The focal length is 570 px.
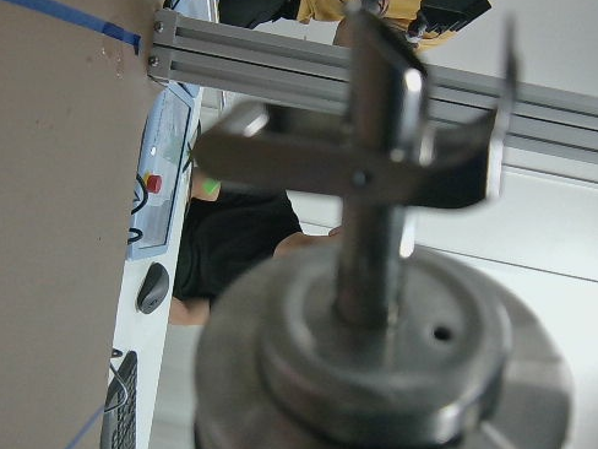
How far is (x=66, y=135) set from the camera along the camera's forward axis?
0.422 m

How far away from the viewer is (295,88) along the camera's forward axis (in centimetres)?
54.5

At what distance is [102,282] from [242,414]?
0.470 meters

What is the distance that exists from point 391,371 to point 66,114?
0.365 meters

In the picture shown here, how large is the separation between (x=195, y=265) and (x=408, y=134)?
159.0 cm

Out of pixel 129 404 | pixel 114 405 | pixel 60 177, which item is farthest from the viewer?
pixel 129 404

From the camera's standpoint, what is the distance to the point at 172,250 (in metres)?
1.255

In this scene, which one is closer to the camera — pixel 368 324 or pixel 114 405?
pixel 368 324

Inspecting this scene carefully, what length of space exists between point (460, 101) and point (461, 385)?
1.512 feet

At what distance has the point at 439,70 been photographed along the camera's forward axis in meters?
0.538

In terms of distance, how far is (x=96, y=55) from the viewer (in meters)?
0.444

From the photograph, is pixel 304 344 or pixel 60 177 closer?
pixel 304 344

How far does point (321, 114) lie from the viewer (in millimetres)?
139

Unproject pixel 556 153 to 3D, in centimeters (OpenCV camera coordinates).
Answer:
(25.0, -6.9, 55.2)

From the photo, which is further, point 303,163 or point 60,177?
point 60,177

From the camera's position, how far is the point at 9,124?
34.2 cm

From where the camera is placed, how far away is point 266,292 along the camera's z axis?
0.151 m

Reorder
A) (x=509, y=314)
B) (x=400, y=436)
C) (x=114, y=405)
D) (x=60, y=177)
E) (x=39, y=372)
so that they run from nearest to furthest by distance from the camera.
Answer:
(x=400, y=436), (x=509, y=314), (x=60, y=177), (x=39, y=372), (x=114, y=405)

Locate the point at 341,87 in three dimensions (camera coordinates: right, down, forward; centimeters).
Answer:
(4.1, -13.1, 54.2)

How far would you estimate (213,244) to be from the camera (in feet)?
5.466

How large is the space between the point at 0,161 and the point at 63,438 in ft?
1.045

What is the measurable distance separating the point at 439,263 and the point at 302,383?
2.04 inches

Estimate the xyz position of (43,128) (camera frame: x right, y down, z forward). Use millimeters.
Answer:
(-175, -66, 384)
